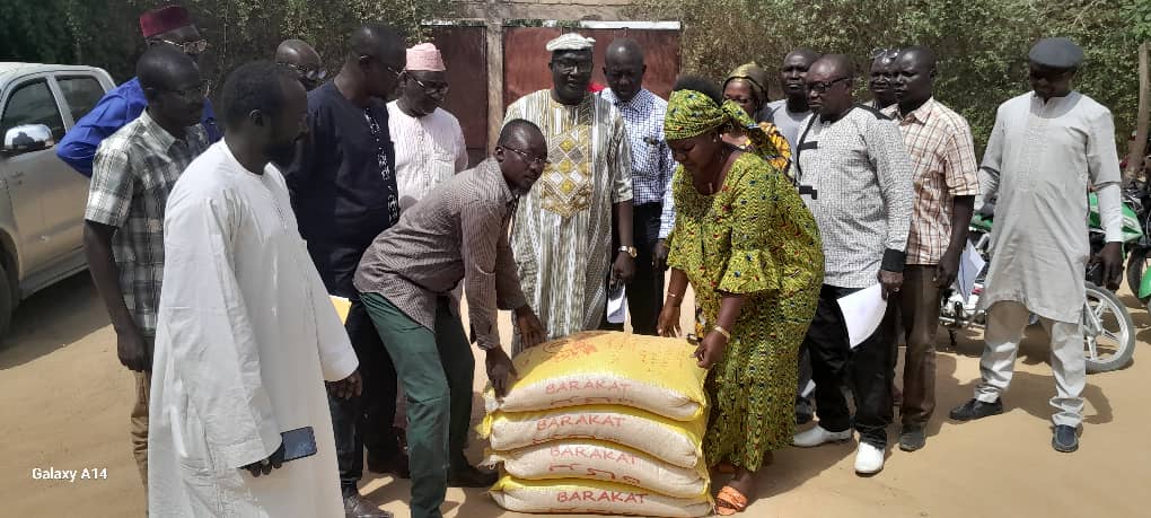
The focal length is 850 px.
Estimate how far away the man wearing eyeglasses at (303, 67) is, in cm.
482.8
